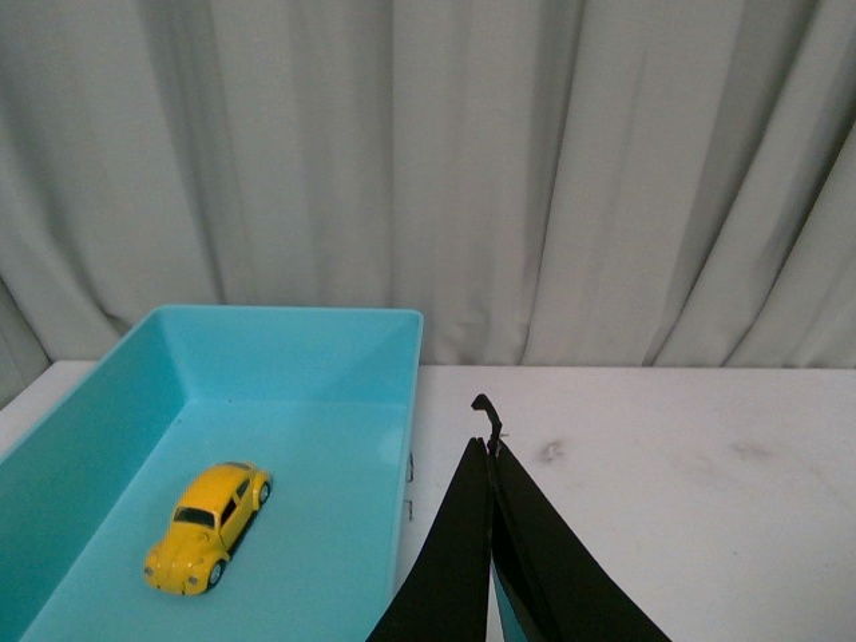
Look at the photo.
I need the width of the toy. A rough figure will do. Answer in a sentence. The width across the toy works out to 0.05m.
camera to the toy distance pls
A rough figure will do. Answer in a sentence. Looking through the camera, the toy is about 0.33m away.
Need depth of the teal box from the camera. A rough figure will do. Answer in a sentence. Relative to the camera, the teal box sits at a depth of 0.51m.
